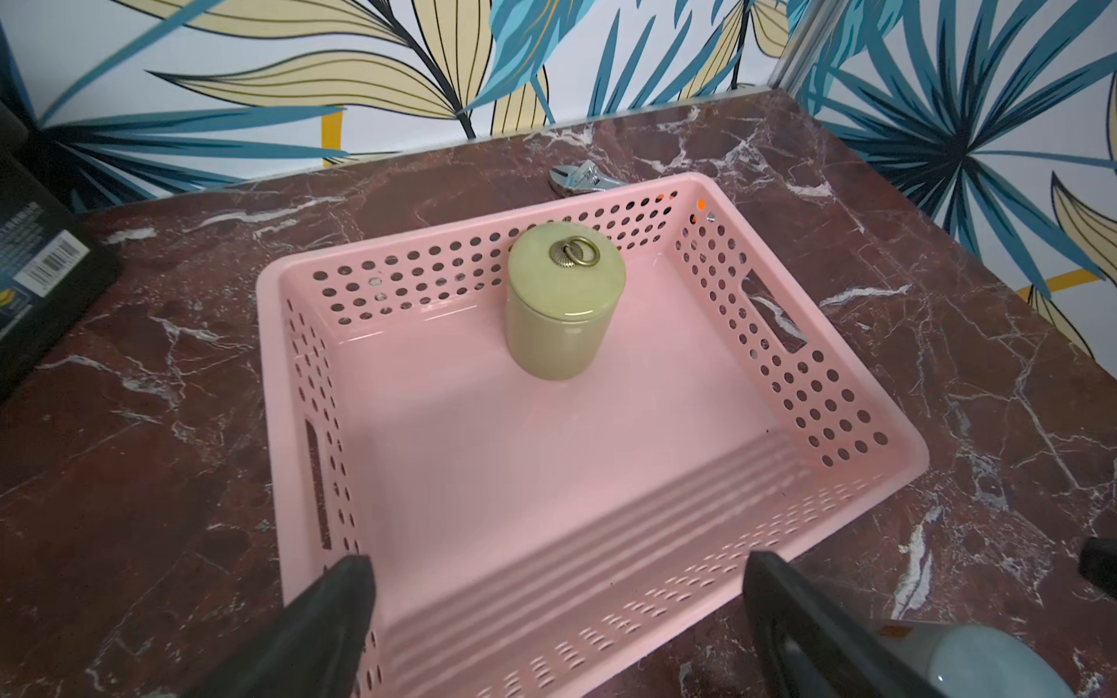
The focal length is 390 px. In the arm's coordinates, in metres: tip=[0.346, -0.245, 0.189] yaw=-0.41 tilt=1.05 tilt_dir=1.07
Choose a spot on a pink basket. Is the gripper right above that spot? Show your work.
Pink basket: pixel (556, 517)
Going straight down, the gripper lands at: (513, 598)
Gap right in the picture ≈ 0.027 m
Gap up in the picture ≈ 0.044 m
Picture right, in the arm's axes = (cos(yaw), sin(yaw)) = (cos(-0.41), sin(-0.41)) = (0.917, -0.399)
Picture up, in the arm's axes = (-sin(yaw), cos(yaw)) = (0.399, 0.917)
Move = gap right * picture right + gap up * picture up = 0.027 * (0.917, -0.399) + 0.044 * (0.399, 0.917) = (0.042, 0.030) m
Target = tip + move = (0.346, -0.245) + (0.042, 0.030) = (0.388, -0.215) m
Length of the move = sqrt(0.042^2 + 0.030^2) = 0.052 m
Lined up (within 0.02 m)? 0.052 >= 0.02, so no
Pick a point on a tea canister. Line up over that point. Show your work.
Tea canister: pixel (564, 260)
Going straight down, the gripper lands at: (513, 598)
Gap right in the picture ≈ 0.016 m
Gap up in the picture ≈ 0.169 m
Picture right, in the arm's axes = (cos(yaw), sin(yaw)) = (cos(-0.41), sin(-0.41)) = (0.917, -0.399)
Picture up, in the arm's axes = (-sin(yaw), cos(yaw)) = (0.399, 0.917)
Move = gap right * picture right + gap up * picture up = 0.016 * (0.917, -0.399) + 0.169 * (0.399, 0.917) = (0.082, 0.149) m
Target = tip + move = (0.346, -0.245) + (0.082, 0.149) = (0.428, -0.096) m
Length of the move = sqrt(0.082^2 + 0.149^2) = 0.170 m
Lined up to begin with (within 0.02 m)? 0.170 >= 0.02, so no
